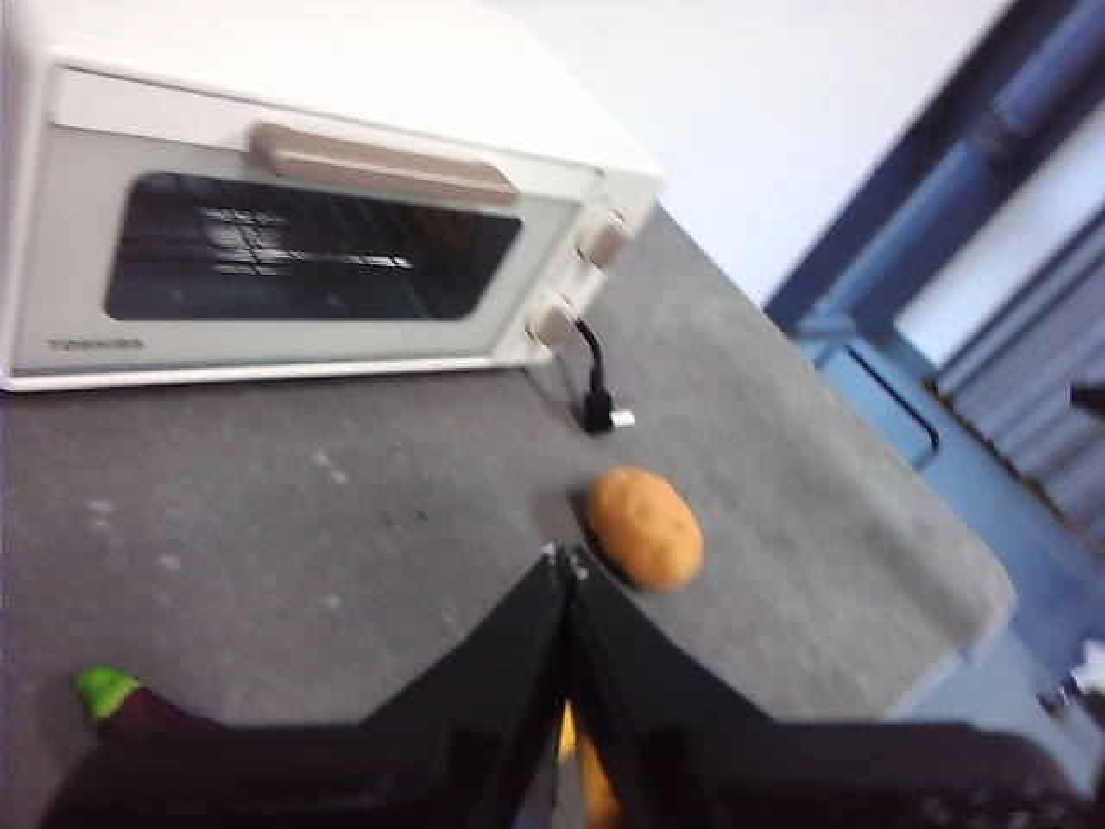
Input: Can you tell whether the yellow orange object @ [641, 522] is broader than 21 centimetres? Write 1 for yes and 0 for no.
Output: 0
